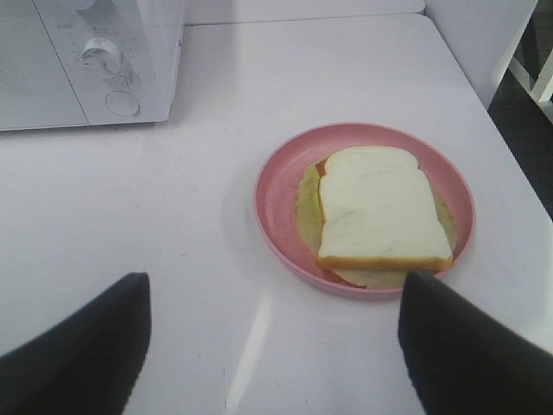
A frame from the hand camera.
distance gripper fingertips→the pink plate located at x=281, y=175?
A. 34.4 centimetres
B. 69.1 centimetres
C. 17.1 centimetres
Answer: A.
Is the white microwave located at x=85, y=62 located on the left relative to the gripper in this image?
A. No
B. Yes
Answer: B.
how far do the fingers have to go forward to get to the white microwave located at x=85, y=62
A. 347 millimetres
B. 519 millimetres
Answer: A.
